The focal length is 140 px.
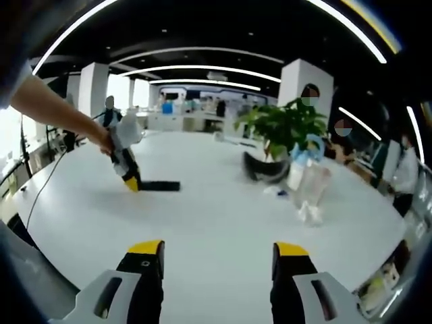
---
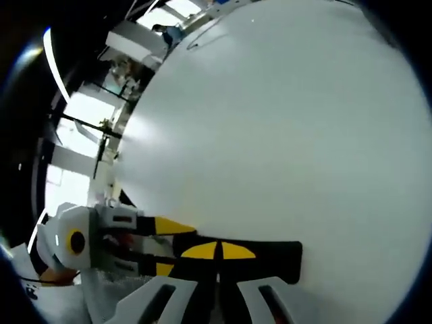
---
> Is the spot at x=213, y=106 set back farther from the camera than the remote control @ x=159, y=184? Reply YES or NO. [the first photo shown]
YES
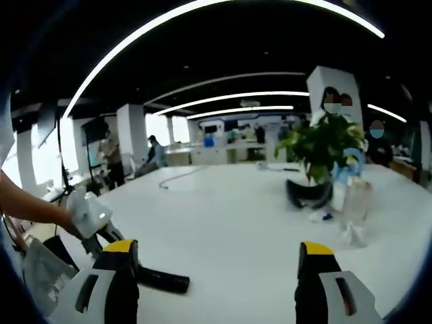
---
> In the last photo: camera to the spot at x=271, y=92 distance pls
383.8 centimeters
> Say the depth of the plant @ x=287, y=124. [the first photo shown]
42.8 centimeters
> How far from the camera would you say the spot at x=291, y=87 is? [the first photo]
231.2 centimeters
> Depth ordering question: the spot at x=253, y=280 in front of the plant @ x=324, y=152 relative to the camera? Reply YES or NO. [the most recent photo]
YES
